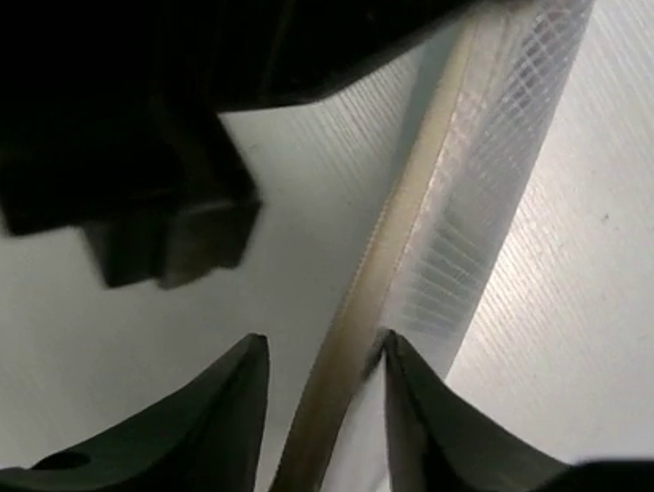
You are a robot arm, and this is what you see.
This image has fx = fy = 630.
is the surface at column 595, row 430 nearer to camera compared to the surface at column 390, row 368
No
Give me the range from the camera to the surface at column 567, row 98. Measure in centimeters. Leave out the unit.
32.2
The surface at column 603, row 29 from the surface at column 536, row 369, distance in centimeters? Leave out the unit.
18.0
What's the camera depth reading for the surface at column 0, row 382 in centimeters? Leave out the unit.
32.4
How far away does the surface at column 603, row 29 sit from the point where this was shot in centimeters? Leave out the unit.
32.4
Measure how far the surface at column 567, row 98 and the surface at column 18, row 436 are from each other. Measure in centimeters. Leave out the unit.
33.4
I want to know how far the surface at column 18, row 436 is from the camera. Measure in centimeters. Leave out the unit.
32.3
